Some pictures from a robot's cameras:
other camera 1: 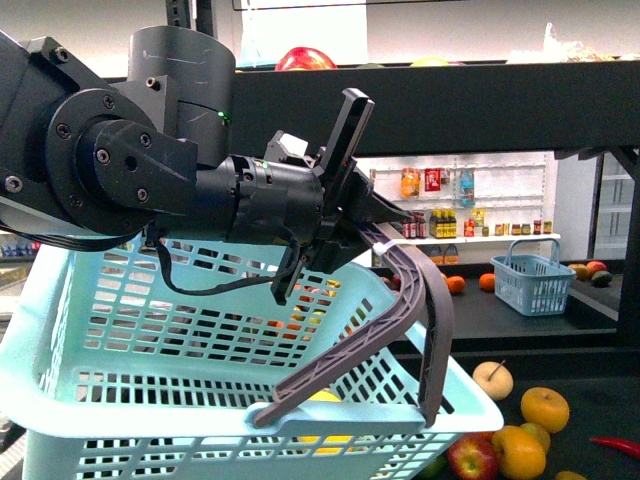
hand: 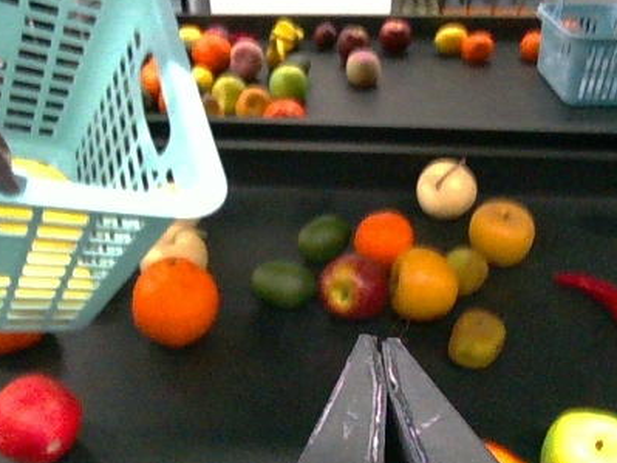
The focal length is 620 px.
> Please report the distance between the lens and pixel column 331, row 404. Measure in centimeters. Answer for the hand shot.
8.2 centimetres
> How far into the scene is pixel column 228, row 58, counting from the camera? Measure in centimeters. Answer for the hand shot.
156.1 centimetres
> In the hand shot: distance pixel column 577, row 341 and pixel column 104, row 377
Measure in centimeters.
53.4 centimetres
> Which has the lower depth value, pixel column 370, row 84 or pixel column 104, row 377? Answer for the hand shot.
Pixel column 104, row 377
